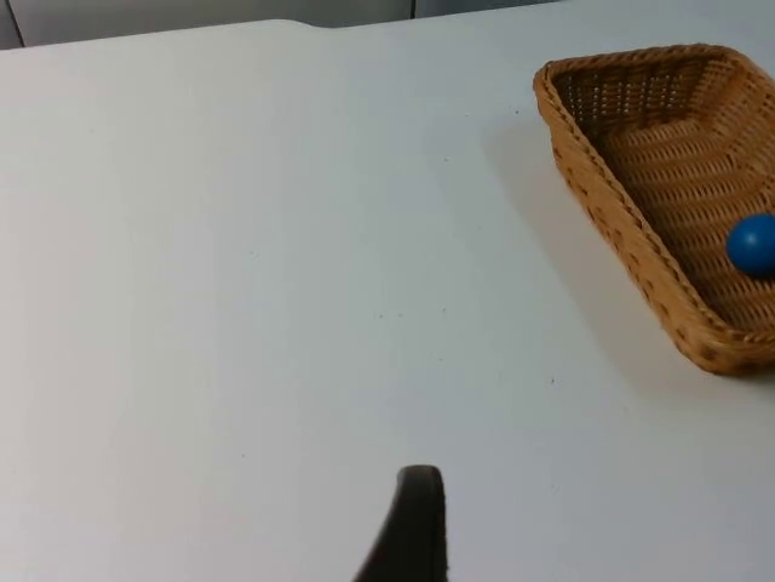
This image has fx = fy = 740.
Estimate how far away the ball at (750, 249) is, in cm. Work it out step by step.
Real size ≈ 4.2 cm
Edges: (750, 216), (750, 275)
Apparent size = 275 − 216 = 59 px
Depth = focal length × real size / apparent size = 740 × 4.2 / 59 = 52.7 cm
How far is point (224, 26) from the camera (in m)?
0.749
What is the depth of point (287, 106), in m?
0.666
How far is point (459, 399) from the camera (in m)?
0.472
